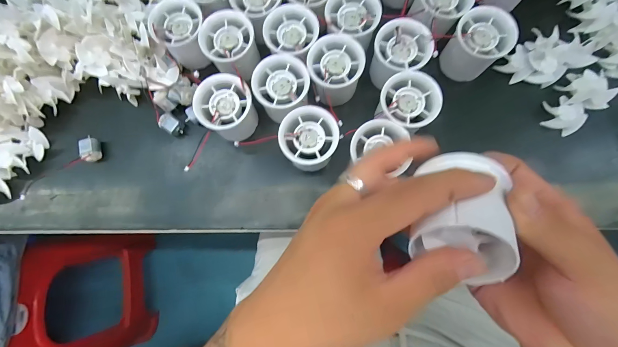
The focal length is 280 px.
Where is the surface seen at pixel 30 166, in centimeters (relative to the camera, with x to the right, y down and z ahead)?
(-31.3, -0.8, 31.6)

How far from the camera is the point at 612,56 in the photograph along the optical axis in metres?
0.306

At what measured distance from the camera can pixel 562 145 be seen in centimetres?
30.7

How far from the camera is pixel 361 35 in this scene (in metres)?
0.292

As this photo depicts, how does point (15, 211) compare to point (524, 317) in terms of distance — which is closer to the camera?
point (524, 317)

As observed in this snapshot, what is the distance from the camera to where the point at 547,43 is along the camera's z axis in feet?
1.030

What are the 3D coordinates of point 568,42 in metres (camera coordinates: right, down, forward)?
(0.290, -0.147, 0.315)

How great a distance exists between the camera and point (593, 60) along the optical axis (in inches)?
12.15

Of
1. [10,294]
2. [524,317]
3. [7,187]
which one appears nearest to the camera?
[524,317]

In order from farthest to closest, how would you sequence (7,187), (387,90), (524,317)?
(7,187), (387,90), (524,317)

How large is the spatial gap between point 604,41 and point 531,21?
7.5cm

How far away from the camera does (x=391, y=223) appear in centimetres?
13.4

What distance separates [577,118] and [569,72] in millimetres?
59

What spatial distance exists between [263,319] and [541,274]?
0.530ft

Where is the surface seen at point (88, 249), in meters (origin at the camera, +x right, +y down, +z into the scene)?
(-0.594, 0.204, 0.758)

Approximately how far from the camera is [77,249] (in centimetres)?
72.9

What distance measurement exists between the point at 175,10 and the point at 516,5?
0.380 m

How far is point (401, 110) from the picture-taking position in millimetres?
276

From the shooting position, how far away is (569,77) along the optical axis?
11.85 inches

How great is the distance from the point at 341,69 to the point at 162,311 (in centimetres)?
108.6

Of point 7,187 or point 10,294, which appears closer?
point 7,187

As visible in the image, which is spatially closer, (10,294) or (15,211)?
(15,211)

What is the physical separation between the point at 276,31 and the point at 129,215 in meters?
0.255
